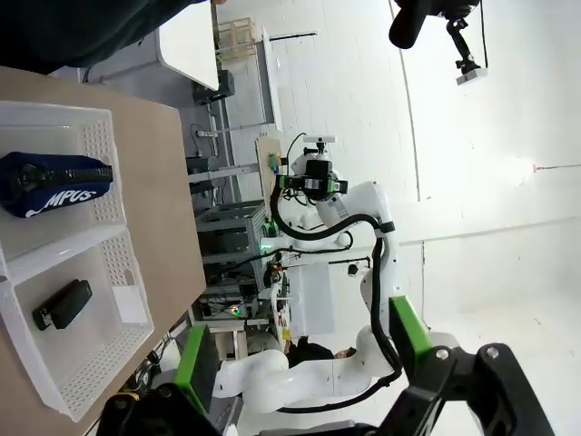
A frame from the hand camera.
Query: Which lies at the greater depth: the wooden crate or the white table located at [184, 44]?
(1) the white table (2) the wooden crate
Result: (2) the wooden crate
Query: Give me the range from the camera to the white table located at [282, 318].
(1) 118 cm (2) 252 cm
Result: (2) 252 cm
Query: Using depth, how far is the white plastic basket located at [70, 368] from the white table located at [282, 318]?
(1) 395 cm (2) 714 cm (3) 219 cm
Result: (3) 219 cm
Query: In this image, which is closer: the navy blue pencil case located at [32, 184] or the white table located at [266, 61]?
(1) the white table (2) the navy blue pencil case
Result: (2) the navy blue pencil case
